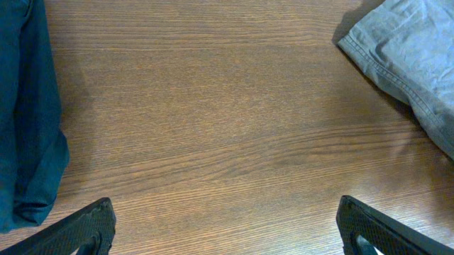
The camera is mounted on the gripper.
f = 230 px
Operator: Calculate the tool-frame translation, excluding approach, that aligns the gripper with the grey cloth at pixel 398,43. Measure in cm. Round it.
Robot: Shift 26 centimetres right and 4 centimetres up.
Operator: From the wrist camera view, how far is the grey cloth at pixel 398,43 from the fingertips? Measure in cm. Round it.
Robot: roughly 40 centimetres
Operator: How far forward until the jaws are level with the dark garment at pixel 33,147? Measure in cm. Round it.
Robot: I'd say 11 centimetres.
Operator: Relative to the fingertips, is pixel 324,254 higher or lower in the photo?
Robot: In the photo, pixel 324,254 appears lower than the fingertips.
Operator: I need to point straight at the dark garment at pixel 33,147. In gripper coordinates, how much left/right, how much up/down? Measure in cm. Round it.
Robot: Go 18 centimetres left and 4 centimetres down.
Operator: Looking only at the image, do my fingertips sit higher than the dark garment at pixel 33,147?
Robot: No.
